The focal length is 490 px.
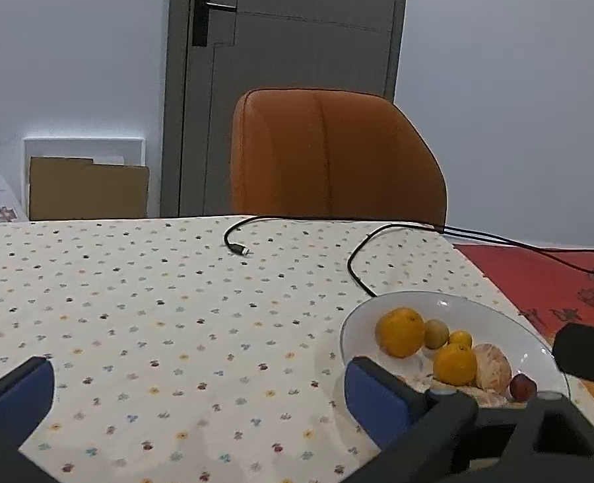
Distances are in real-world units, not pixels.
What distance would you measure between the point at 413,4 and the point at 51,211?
1588mm

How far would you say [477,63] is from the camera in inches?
54.31

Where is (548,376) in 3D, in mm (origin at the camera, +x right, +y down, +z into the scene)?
(229, 115, 385)

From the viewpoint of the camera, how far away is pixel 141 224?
23.92 inches

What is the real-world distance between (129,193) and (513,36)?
1.398m

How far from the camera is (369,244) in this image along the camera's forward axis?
64.5 centimetres

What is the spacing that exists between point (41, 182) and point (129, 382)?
5.017 feet

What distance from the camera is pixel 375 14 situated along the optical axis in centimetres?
176.0

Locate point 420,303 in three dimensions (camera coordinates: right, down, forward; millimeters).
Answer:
(120, 58, 461)

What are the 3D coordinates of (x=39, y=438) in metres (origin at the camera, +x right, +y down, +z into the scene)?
(-0.170, 0.136, 0.280)

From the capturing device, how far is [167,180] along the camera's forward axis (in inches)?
71.34

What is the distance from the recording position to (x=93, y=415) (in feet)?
1.024

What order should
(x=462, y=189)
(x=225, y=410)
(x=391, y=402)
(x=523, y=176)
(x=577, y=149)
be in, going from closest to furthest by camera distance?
1. (x=391, y=402)
2. (x=225, y=410)
3. (x=577, y=149)
4. (x=523, y=176)
5. (x=462, y=189)

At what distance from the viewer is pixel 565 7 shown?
987 mm

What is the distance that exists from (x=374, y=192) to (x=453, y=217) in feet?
2.435

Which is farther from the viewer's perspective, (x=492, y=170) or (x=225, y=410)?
(x=492, y=170)

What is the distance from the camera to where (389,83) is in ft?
6.220

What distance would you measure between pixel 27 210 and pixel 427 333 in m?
1.663

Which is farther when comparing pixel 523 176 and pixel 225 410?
pixel 523 176

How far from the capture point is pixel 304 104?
2.755 feet

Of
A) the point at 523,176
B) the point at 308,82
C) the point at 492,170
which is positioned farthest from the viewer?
the point at 308,82

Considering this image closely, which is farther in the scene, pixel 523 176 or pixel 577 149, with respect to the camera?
pixel 523 176

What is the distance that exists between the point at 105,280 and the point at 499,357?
1.284ft
